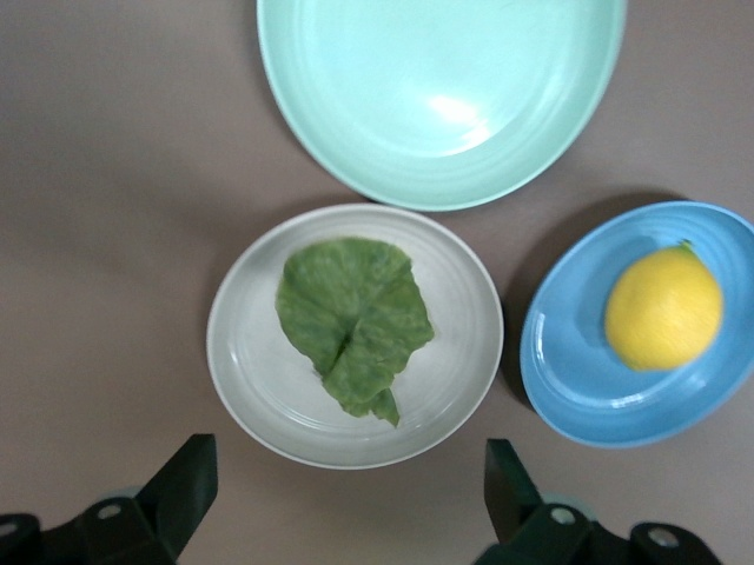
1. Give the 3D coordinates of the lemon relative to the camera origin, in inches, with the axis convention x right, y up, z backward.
7.3, -0.6, -11.6
